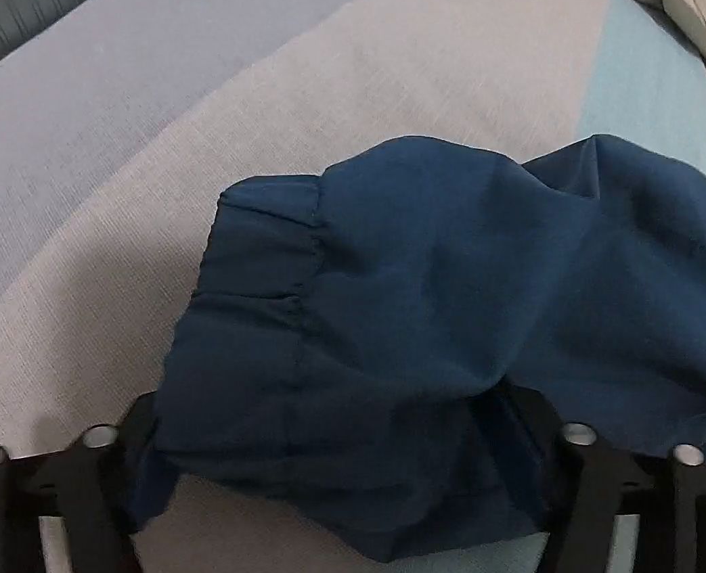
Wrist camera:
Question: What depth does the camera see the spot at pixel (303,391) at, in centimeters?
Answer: About 9.2 centimeters from the camera.

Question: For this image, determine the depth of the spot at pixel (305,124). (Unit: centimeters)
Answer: Depth: 17.8 centimeters.

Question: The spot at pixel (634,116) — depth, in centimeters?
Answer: Its depth is about 22.8 centimeters.

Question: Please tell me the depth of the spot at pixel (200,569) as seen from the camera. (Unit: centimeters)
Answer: The camera is 11.6 centimeters from the spot at pixel (200,569).

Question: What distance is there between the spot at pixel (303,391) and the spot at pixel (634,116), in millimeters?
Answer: Looks like 289 millimeters.

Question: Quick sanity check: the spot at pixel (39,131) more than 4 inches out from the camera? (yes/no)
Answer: yes

